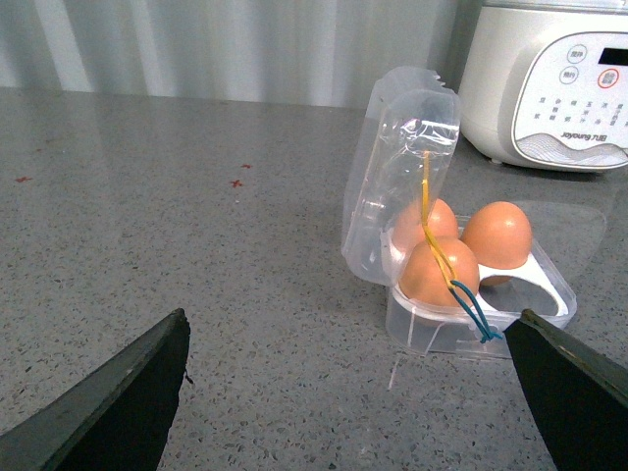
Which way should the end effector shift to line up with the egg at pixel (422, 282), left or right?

Right.

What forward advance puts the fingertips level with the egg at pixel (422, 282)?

9.2 cm.

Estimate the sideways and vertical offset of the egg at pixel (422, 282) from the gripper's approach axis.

4.9 cm right, 5.3 cm down.

